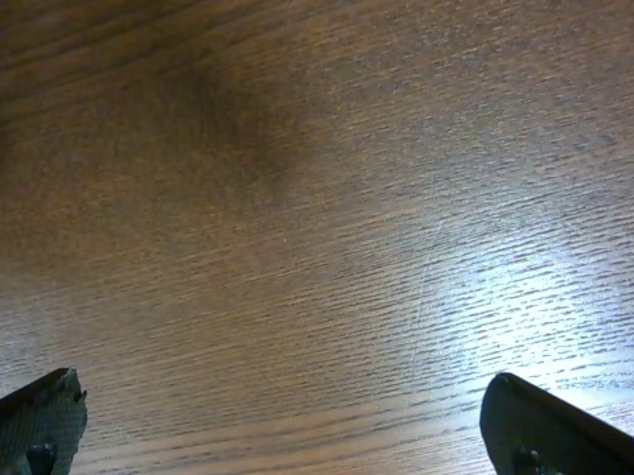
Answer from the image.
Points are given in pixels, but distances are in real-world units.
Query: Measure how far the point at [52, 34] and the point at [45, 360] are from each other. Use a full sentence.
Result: The point at [52, 34] and the point at [45, 360] sit about 12.6 cm from each other.
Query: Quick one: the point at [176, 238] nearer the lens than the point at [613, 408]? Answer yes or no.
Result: yes
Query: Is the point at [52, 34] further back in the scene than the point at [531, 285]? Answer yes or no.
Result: no
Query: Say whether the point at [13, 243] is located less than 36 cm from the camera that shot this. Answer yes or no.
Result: yes
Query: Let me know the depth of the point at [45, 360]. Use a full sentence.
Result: Relative to the camera, the point at [45, 360] sits at a depth of 16.8 cm.
